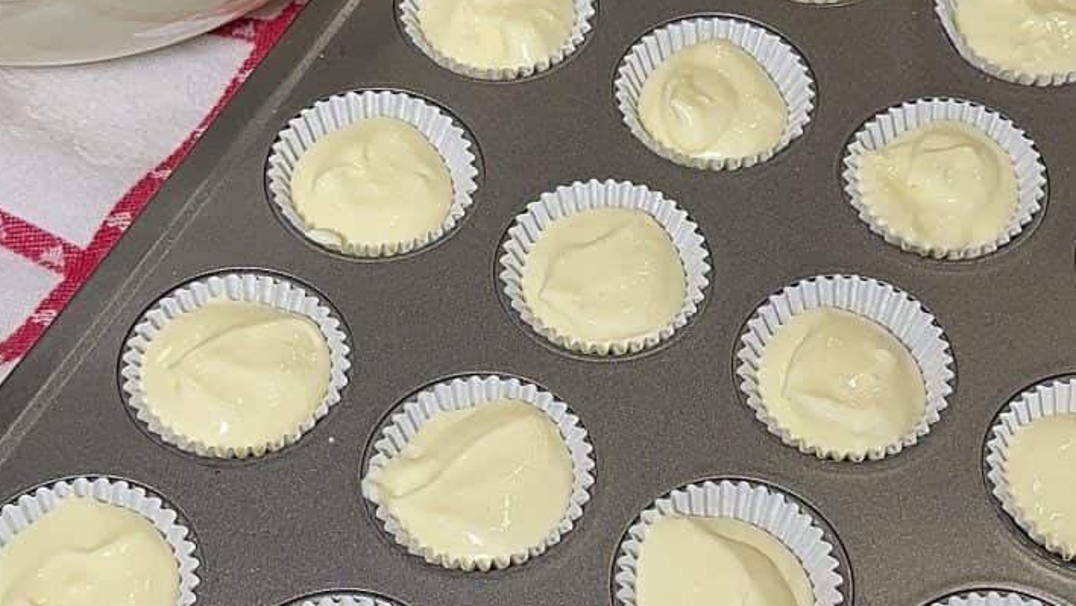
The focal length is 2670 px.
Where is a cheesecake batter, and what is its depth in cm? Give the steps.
Location: (478, 482)
Endpoints: (374, 501), (571, 462)
Size in pixels = sqrt((571 - 374)^2 + (501 - 462)^2) = 201 px
Physical size ≈ 4.0 cm
Depth = focal length * physical size / size in pixels = 2670 * 4.0 / 201 = 53.1 cm
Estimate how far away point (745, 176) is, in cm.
58.6
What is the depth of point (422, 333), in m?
0.56
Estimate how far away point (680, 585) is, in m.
0.52
